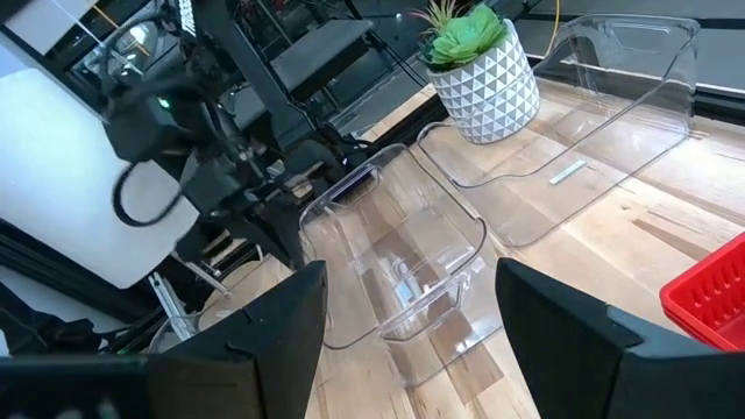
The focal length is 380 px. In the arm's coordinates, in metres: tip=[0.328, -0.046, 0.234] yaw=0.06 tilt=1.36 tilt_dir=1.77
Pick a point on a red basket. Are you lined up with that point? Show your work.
Red basket: at (702, 297)
Spot straight below the gripper: below the image
Gap right in the image ≈ 0.110 m
Gap up in the image ≈ 0.089 m
Image right, in the arm's axes = (cos(yaw), sin(yaw)) = (cos(0.06), sin(0.06)) = (0.998, 0.060)
Image up, in the arm's axes = (-sin(yaw), cos(yaw)) = (-0.060, 0.998)
Move = gap right * image right + gap up * image up = 0.110 * (0.998, 0.060) + 0.089 * (-0.060, 0.998) = (0.104, 0.095) m
New position = tip + move = (0.328, -0.046) + (0.104, 0.095) = (0.432, 0.049) m
Distance to move = sqrt(0.104^2 + 0.095^2) = 0.141 m
Lined up (within 0.02 m)? 0.141 >= 0.02, so no
